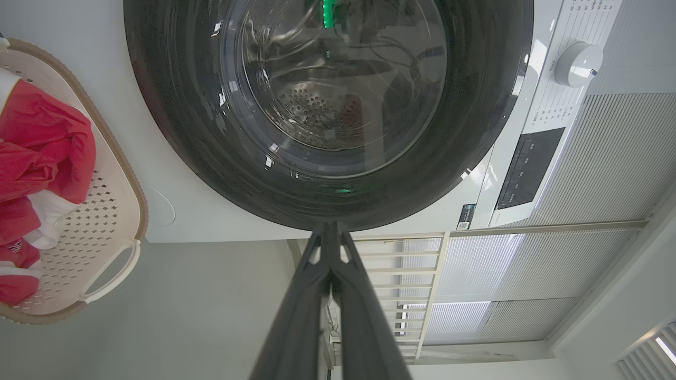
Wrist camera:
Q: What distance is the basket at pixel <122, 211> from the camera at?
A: 39.7 centimeters
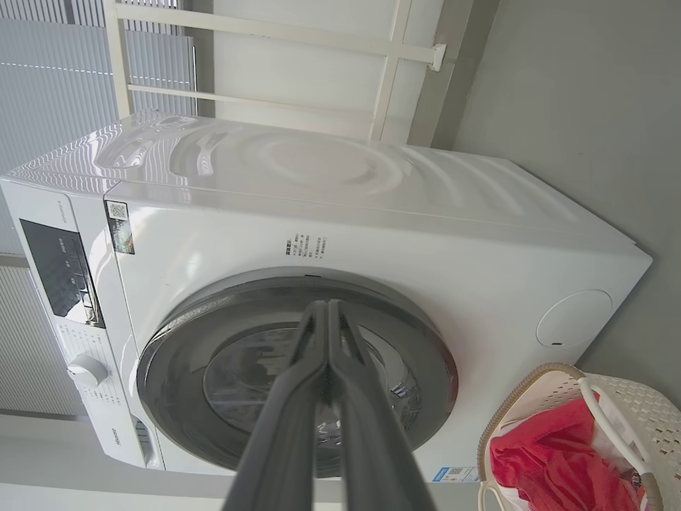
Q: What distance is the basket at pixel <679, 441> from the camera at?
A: 34.0 centimeters
